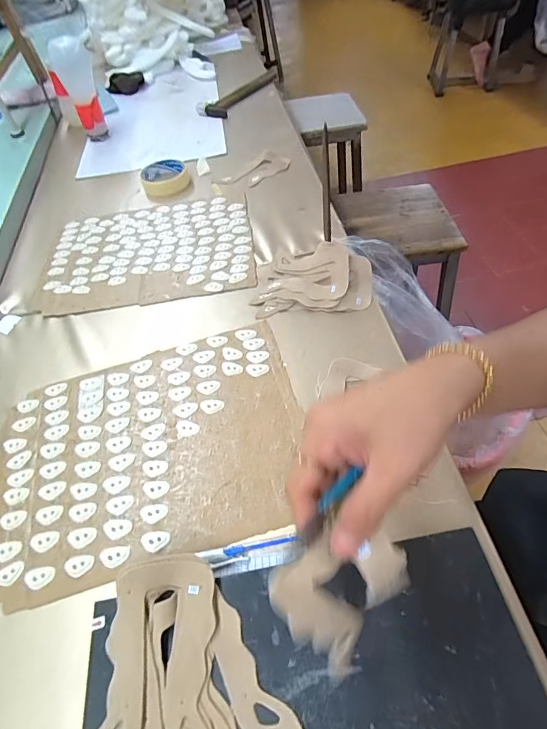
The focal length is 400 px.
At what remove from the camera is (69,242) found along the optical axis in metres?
0.651

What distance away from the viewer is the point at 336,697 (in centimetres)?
26.5

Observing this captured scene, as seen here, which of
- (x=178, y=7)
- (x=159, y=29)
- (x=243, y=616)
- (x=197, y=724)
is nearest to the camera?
(x=197, y=724)

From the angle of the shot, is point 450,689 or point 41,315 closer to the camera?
point 450,689

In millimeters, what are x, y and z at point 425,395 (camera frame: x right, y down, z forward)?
(80, 16, 209)

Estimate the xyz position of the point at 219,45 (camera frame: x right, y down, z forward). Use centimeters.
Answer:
(-15.6, -92.8, 116.1)

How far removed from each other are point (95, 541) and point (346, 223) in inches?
33.21

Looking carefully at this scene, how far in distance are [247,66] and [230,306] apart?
106.6cm

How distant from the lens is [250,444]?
40.4 cm

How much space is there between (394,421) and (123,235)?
0.583 meters

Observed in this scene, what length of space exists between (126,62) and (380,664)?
4.481 ft

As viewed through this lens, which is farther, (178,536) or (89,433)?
(89,433)

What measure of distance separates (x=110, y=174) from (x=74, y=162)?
10.4cm

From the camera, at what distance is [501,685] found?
0.857ft

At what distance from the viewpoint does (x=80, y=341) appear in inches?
20.68

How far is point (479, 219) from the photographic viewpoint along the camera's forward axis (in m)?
1.706

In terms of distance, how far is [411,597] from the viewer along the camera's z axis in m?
0.293

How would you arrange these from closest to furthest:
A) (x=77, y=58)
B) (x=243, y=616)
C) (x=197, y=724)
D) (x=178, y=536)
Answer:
(x=197, y=724)
(x=243, y=616)
(x=178, y=536)
(x=77, y=58)

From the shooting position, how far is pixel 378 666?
27.3 cm

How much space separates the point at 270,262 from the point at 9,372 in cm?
36.8

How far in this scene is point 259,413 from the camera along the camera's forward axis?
42.4 cm

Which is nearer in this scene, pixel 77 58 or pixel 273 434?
pixel 273 434

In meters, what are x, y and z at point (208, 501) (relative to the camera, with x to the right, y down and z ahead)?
(-0.061, 0.128, 0.372)
